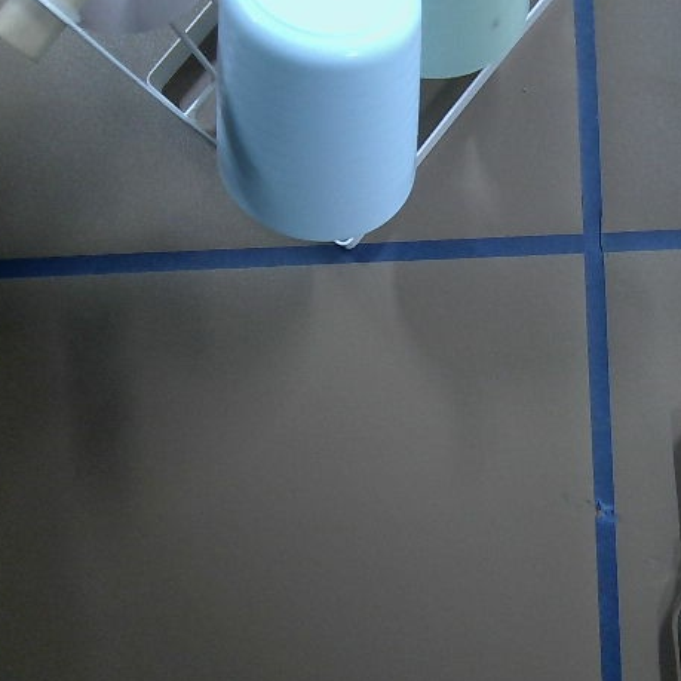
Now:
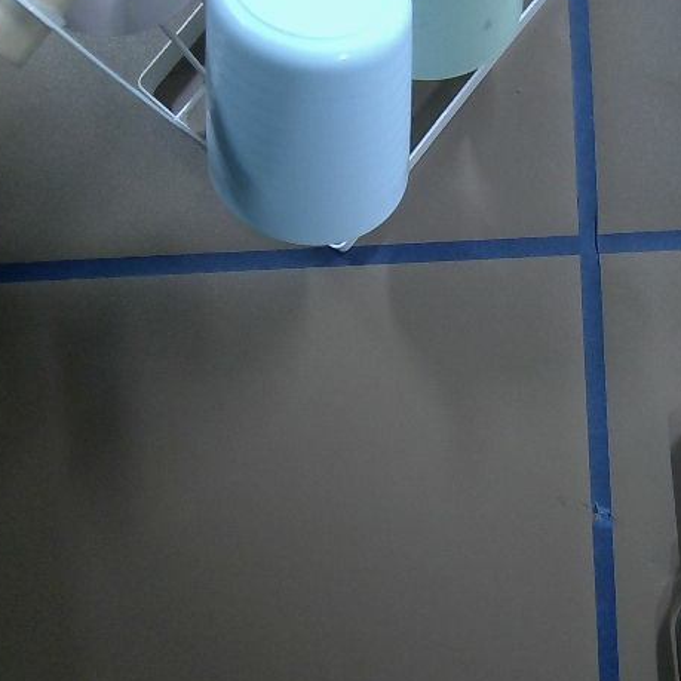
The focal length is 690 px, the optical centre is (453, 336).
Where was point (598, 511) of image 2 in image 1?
[601, 507]
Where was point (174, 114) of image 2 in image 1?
[182, 112]
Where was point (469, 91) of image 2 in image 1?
[475, 89]
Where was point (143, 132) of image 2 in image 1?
[151, 130]
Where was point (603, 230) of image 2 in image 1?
[607, 229]
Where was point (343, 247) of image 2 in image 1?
[349, 244]
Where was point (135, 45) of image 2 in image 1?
[145, 43]
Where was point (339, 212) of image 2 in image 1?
[346, 210]
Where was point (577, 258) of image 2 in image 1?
[582, 257]
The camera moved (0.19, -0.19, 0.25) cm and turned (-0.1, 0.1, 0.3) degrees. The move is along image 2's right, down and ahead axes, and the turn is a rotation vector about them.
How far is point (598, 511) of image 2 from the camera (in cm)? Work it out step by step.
Match in image 1: (601, 507)
Lens distortion: small
With the camera's turn undone = (601, 507) rotated by (0.1, -0.1, -0.3) degrees = (601, 505)
Disparity in y = 505 - 511 = -6 px, too small to triangulate
Estimated depth ≈ 33.5 cm
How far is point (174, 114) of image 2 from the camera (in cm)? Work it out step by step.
Match in image 1: (182, 112)
Lens distortion: small
With the camera's turn undone = (182, 112) rotated by (0.1, -0.1, -0.3) degrees = (179, 112)
Disparity in x = 179 - 174 = 5 px, too small to triangulate
Estimated depth ≈ 34.0 cm
